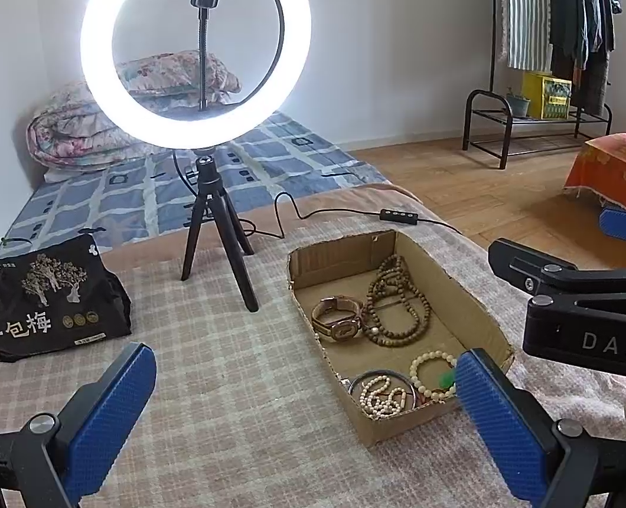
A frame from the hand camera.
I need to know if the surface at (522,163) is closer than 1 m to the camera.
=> No
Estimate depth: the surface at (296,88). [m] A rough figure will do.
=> It's about 1.67 m away.
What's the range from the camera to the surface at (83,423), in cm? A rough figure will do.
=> About 7 cm from the camera.
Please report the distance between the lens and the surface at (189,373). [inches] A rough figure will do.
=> Maybe 15 in.
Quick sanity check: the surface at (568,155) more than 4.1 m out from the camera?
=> No
